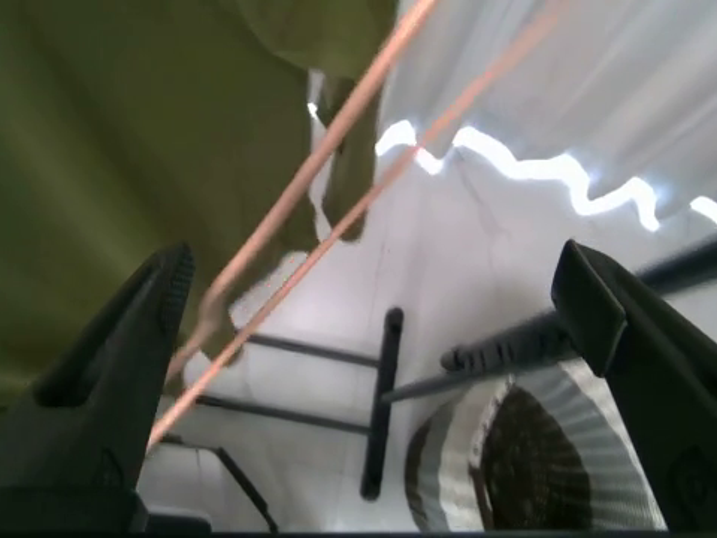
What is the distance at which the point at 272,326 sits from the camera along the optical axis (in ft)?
3.494

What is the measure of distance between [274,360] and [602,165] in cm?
96.9

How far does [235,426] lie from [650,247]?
46.48 inches

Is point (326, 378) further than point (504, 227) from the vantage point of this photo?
No

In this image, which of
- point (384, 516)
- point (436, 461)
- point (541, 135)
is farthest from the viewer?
point (541, 135)

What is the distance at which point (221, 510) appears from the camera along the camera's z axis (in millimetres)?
721

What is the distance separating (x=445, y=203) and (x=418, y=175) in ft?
0.331

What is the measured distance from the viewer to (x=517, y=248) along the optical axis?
1.262 meters

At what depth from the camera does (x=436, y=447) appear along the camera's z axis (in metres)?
0.775

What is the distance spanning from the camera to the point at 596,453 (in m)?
0.855

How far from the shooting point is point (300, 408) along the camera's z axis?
101.7 cm

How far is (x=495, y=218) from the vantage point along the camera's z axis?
1266mm

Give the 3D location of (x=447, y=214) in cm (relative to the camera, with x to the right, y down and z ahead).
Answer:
(22.6, -13.9, 123.6)

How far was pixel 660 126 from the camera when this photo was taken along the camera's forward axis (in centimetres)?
108.8

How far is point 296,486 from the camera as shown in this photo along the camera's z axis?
974mm

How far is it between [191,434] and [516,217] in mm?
947

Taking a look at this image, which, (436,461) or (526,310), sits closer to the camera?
(436,461)

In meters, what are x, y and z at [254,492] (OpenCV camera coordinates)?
(-0.166, 0.359, 0.759)

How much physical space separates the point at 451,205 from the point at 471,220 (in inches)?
2.49

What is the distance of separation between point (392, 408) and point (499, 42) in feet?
2.538

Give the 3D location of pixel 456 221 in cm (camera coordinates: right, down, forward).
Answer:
(24.9, -12.0, 123.6)

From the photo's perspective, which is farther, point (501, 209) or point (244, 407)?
point (501, 209)

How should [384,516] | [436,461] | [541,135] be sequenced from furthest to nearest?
[541,135] → [384,516] → [436,461]
